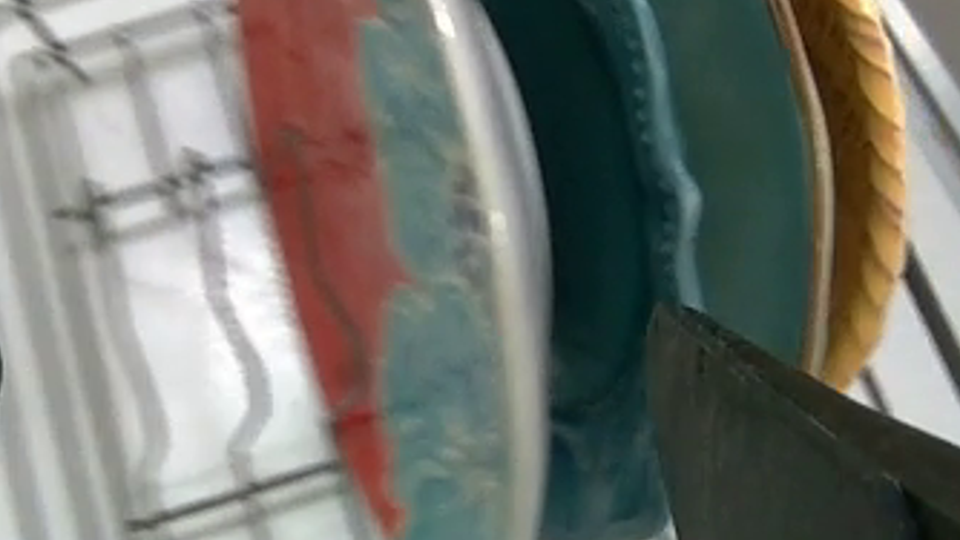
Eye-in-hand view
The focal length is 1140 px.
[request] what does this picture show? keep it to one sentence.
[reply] a tilted, slightly blurry close-up of several colourful plates or dishes standing on edge in a wire rack, with a dark gripper finger at the lower right.
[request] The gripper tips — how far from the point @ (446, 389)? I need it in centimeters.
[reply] 14.3
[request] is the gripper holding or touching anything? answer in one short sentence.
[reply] its dark finger overlaps the teal dishes in view, but it's not clear if it's actually touching or gripping one.
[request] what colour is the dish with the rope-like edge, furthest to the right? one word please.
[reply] yellow
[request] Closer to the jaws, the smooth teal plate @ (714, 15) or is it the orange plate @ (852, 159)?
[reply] smooth teal plate
